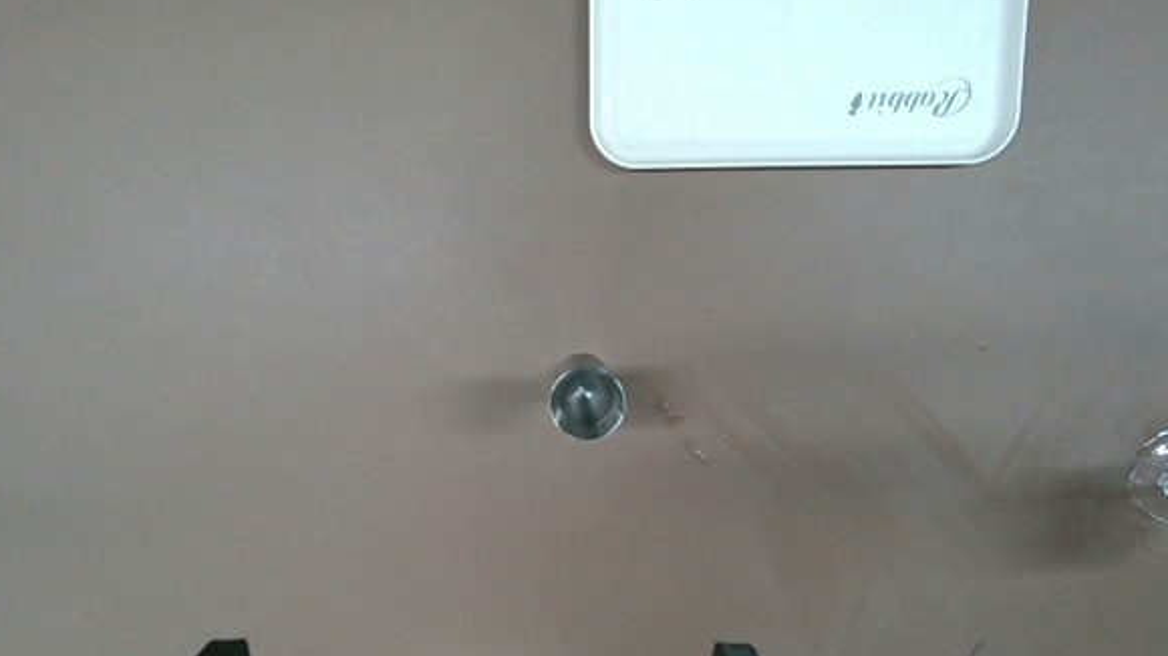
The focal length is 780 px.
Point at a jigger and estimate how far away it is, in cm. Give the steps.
Pixel: (585, 401)
Edge pixels: (550, 397), (625, 397)
Size in pixels = 625 − 550 = 75 px
Physical size ≈ 5.5 cm
Distance from the camera = focal length × physical size / size in pixels = 780 × 5.5 / 75 = 57.2 cm
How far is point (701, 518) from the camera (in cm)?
61.9
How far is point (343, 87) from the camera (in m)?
0.579
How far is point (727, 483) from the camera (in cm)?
61.4
